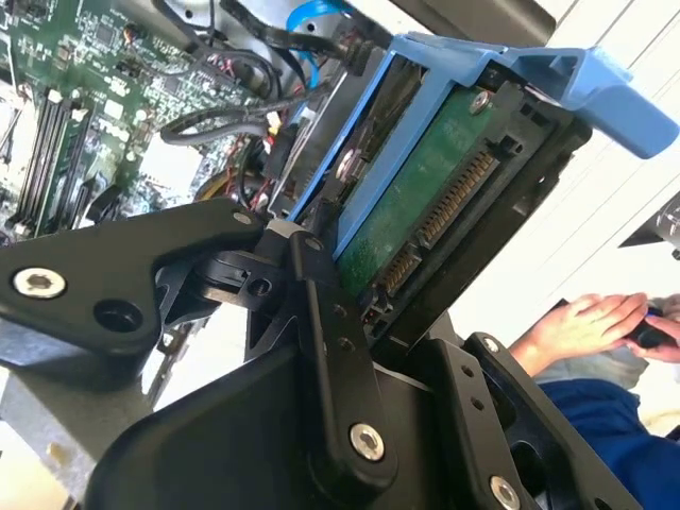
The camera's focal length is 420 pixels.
Depth to pixel (494, 121), please. Report lengths in centimeters.
9.0 centimetres

Need the closer of pixel (137, 266) and pixel (183, 288) to the camera.
pixel (137, 266)

Is pixel (496, 191) set back farther from the camera than pixel (120, 426)?
yes

Ranking pixel (565, 404) and pixel (69, 38) by distance from the camera, which comes out farther?
pixel (565, 404)

Estimate the true distance between pixel (494, 121) and pixel (496, 191). Report lengths in centimeters.
1.5 centimetres

Estimate, in the real 3D scene, the distance from pixel (69, 38) to pixel (565, 404). Report lengths in centimeters.
86.8 centimetres

